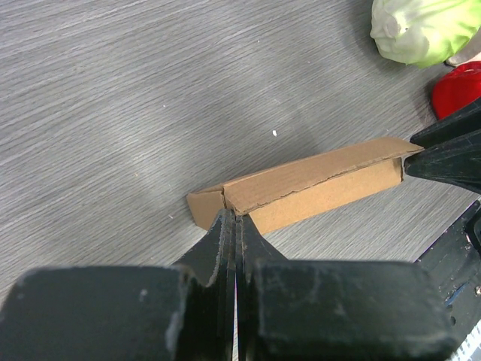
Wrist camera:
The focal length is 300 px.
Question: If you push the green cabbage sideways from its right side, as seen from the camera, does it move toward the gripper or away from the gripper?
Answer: toward the gripper

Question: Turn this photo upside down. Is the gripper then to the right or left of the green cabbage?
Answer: right

